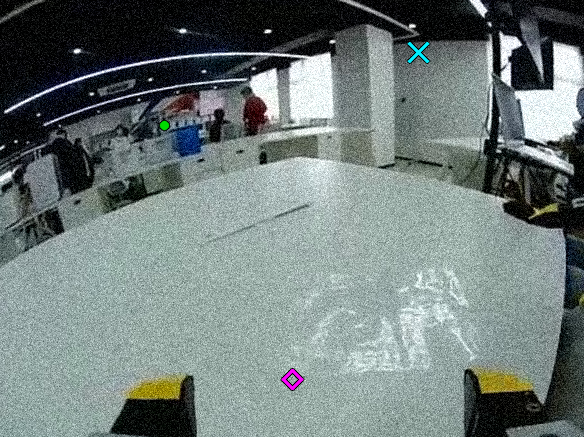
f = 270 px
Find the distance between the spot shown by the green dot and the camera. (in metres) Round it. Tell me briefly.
Roughly 5.3 m.
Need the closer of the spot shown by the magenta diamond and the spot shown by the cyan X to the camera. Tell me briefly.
It's the spot shown by the magenta diamond.
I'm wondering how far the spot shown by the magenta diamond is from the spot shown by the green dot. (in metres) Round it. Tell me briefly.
Somewhere around 6.2 m.
